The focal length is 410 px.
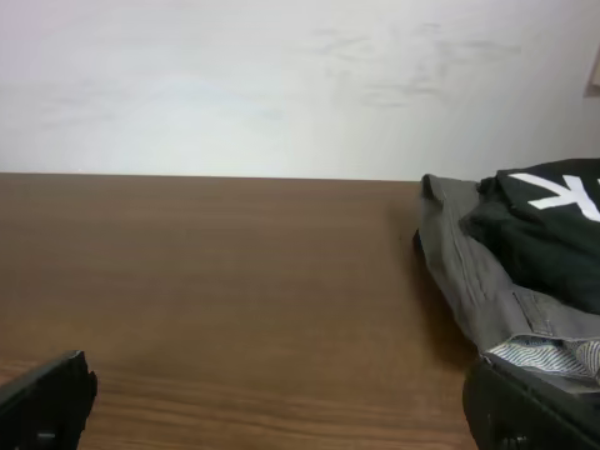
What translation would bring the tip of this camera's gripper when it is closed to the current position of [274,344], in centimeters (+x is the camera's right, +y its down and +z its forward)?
(-1.6, 6.2, 23.4)

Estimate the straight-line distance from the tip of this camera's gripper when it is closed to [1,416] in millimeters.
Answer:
54

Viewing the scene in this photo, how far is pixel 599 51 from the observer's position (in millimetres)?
523

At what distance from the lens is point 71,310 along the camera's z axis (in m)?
0.359

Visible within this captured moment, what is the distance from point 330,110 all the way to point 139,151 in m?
0.302

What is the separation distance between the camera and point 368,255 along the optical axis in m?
0.444

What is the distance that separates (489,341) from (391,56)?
39.9cm

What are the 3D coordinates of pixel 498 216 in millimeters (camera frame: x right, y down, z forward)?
(162, -7, 340)

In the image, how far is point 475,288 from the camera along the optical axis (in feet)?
1.014

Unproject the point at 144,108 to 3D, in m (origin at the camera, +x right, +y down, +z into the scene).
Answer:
(-0.231, -0.174, 0.588)

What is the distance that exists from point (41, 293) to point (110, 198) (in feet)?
0.700

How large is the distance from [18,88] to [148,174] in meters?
0.227

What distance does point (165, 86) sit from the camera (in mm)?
571

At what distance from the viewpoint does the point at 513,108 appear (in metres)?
0.561

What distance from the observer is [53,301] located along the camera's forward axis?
36.9cm

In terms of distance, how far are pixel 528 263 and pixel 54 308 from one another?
40.3 cm

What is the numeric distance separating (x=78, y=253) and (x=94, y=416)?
229 millimetres

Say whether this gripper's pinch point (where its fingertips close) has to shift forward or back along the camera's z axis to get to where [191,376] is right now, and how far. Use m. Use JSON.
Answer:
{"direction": "forward", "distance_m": 0.205}

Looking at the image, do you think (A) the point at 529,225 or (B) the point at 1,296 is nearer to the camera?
(A) the point at 529,225

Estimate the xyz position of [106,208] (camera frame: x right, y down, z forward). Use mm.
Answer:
(-263, -23, 538)

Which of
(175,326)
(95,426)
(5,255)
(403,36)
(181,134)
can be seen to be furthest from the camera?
(181,134)

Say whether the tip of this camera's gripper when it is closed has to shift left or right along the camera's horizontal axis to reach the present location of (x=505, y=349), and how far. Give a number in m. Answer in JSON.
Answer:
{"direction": "right", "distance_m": 0.135}

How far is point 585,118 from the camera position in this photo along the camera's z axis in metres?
0.563

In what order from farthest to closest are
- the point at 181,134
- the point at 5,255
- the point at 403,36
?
the point at 181,134
the point at 403,36
the point at 5,255

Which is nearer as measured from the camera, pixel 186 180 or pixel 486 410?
pixel 486 410

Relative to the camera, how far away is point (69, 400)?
0.272 feet

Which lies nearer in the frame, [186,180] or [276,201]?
[276,201]
